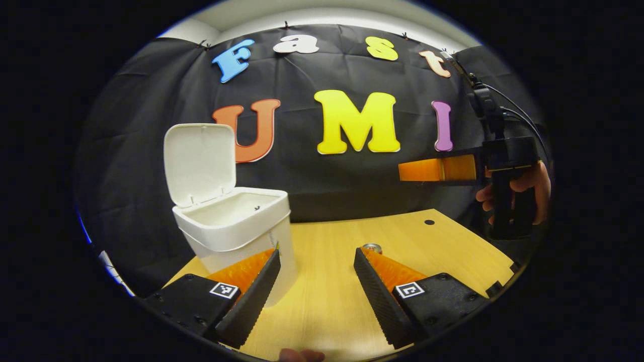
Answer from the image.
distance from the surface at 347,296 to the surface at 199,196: 42.7 centimetres.
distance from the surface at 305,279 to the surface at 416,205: 62.6 centimetres.
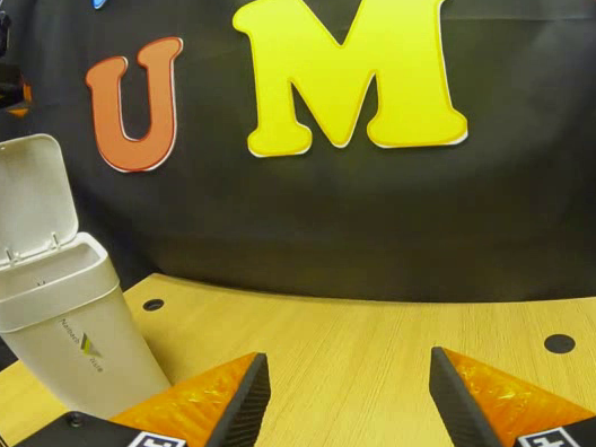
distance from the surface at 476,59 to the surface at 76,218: 68.8 centimetres.
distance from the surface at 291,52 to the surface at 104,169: 53.3 centimetres.
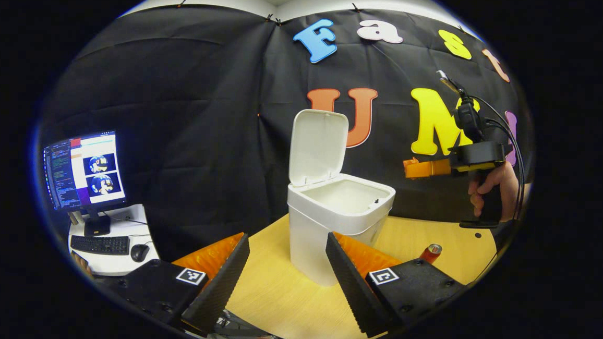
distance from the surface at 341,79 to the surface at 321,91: 11.7 centimetres.
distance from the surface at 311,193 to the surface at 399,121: 46.6 centimetres.
